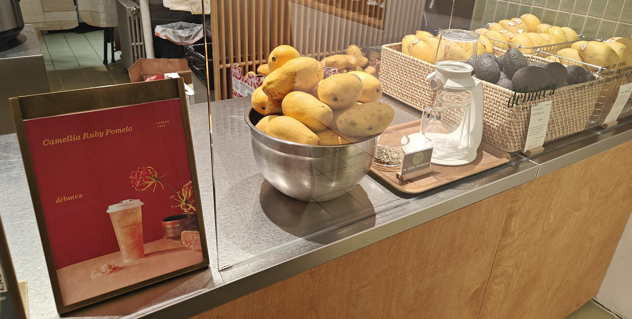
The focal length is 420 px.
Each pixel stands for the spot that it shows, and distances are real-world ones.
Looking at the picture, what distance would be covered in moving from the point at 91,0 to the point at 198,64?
354 cm

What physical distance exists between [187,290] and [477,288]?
0.83 m

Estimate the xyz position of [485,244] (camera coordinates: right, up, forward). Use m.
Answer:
(0.42, -0.21, 1.04)

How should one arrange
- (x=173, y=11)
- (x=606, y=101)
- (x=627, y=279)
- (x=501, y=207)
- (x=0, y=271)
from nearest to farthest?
(x=0, y=271) < (x=501, y=207) < (x=606, y=101) < (x=627, y=279) < (x=173, y=11)

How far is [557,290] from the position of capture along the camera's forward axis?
1.48 meters

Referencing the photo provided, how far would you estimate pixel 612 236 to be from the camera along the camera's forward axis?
1572mm

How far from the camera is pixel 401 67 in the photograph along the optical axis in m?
1.15

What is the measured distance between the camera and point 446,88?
0.96 metres

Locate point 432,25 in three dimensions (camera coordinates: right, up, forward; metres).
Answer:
(0.29, 0.34, 1.05)

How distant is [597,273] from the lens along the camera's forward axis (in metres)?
1.67

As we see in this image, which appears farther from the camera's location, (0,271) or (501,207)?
(501,207)

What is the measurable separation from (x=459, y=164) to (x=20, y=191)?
921 millimetres

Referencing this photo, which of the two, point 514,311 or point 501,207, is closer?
point 501,207

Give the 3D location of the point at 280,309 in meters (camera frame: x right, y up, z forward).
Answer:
(-0.06, -0.26, 0.72)

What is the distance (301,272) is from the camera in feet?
2.32

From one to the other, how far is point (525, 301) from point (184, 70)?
2.74 m

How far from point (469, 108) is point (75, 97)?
0.82m

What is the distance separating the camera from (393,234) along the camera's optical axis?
801 millimetres

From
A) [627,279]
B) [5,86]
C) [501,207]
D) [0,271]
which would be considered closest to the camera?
[0,271]

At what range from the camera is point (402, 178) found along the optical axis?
889mm

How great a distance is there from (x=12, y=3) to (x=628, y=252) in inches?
114

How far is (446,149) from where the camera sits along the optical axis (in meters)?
1.00

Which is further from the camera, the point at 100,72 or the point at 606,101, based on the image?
the point at 100,72
